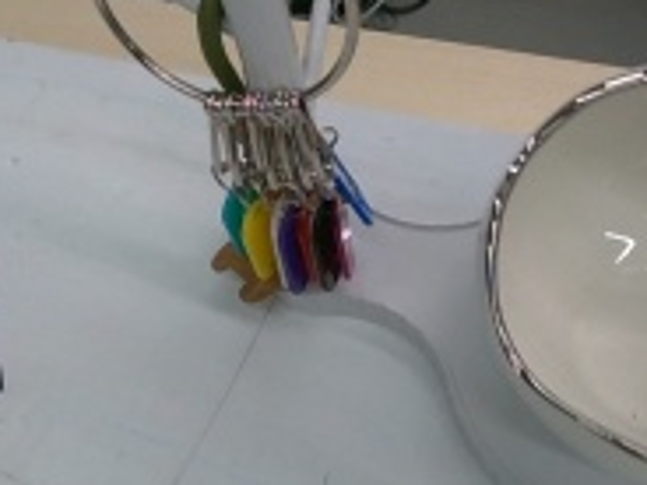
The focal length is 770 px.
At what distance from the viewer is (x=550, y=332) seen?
27.8 centimetres

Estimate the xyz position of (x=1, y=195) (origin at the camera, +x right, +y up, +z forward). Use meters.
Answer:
(-0.181, 0.027, 0.419)

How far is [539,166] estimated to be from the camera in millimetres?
259

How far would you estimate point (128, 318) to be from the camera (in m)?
0.356

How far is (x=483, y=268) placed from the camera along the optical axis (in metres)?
0.247

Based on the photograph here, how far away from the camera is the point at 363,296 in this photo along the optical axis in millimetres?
325

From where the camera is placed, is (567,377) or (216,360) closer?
(567,377)

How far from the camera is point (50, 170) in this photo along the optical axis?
1.390 ft

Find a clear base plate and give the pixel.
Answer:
(321,412)

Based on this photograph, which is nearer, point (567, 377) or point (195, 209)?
point (567, 377)

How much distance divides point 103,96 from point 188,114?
61mm

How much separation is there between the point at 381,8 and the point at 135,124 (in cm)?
112.6

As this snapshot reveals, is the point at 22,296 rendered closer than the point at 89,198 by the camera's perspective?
Yes

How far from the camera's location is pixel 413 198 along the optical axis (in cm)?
36.9

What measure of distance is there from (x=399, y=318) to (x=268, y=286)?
0.186 feet

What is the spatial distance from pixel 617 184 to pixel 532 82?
170 millimetres

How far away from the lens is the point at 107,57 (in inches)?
18.74

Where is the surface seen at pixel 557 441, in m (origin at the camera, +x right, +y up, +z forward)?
(0.082, -0.070, 0.278)
